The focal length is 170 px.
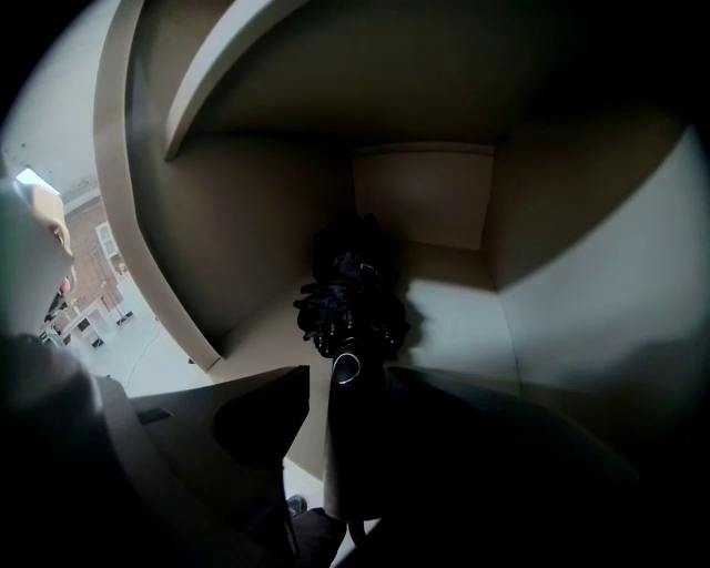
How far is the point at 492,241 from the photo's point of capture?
0.221 metres

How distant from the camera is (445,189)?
0.920ft

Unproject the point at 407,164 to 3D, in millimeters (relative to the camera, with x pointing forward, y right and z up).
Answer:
(283, 105, 238)

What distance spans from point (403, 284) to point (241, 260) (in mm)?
207

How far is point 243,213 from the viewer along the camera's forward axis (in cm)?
14.3

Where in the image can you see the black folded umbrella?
(353, 292)

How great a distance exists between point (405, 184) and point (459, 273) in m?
0.213

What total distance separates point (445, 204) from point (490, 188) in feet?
0.308

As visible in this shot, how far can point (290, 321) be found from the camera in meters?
0.187

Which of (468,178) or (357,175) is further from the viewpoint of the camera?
(357,175)

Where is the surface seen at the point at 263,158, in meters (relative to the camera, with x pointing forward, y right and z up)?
(0.145, -0.101, 0.139)

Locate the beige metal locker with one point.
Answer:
[424, 211]

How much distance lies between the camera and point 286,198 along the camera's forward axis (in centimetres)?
19.2

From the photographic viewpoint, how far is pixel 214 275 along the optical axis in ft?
0.421

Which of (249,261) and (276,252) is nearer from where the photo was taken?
(249,261)

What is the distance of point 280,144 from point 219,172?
92 millimetres

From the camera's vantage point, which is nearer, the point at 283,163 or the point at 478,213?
the point at 283,163

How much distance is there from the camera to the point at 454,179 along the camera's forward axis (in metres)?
0.259

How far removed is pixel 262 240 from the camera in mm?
173
